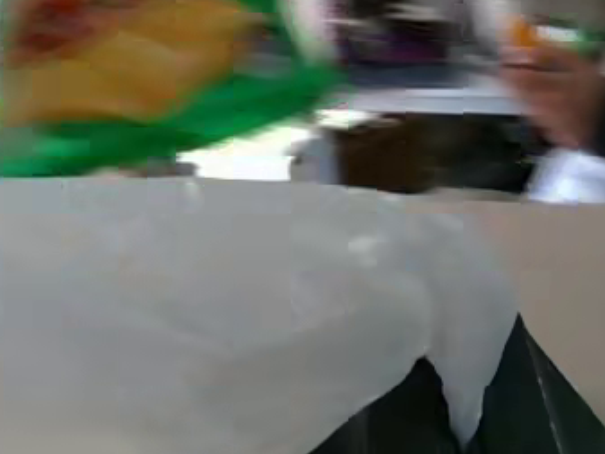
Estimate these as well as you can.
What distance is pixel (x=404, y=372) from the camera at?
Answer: about 3.3 inches
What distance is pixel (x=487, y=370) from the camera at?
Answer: about 2.8 inches
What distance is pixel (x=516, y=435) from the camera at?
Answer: about 2.6 inches
